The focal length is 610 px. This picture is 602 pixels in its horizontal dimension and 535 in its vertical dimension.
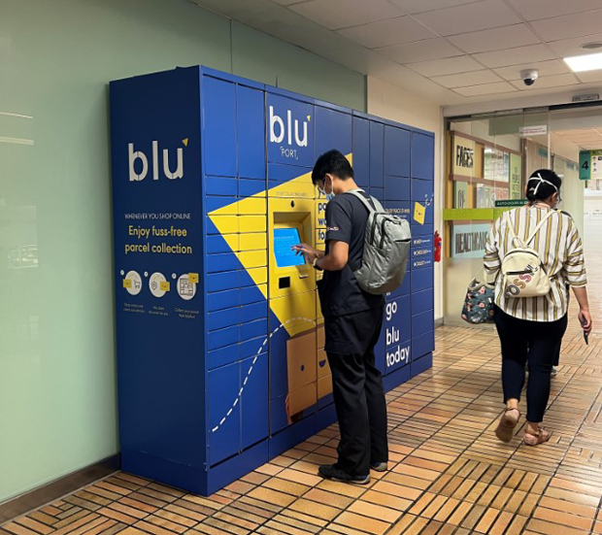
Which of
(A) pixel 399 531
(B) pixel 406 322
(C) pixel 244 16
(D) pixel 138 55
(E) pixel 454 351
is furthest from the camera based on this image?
(E) pixel 454 351

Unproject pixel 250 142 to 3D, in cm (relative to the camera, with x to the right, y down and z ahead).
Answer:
(-26, -65, 318)

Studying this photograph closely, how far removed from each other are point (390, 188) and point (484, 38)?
139 cm

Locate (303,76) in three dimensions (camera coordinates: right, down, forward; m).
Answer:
(0.02, -1.54, 4.94)

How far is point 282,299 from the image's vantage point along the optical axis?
3.48 m

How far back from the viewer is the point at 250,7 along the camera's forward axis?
392cm

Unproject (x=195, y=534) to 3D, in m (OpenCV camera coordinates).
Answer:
(-0.46, 1.15, 2.66)

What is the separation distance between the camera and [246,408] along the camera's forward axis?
3.21m

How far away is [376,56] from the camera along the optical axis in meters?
5.26

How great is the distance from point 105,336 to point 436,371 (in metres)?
3.11

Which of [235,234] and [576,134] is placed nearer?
[235,234]

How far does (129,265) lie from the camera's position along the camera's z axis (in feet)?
10.5

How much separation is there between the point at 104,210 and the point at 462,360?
3.80 metres

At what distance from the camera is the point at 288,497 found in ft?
9.83

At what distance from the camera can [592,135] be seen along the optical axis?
1005 centimetres

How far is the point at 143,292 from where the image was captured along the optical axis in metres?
3.14

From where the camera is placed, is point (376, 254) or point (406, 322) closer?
point (376, 254)

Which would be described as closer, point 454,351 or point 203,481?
point 203,481

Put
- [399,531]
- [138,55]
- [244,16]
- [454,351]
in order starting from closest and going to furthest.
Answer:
[399,531]
[138,55]
[244,16]
[454,351]

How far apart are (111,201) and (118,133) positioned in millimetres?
355

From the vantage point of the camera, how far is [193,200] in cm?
290

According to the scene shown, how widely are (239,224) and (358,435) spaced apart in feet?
4.00

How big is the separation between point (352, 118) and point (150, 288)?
187 centimetres
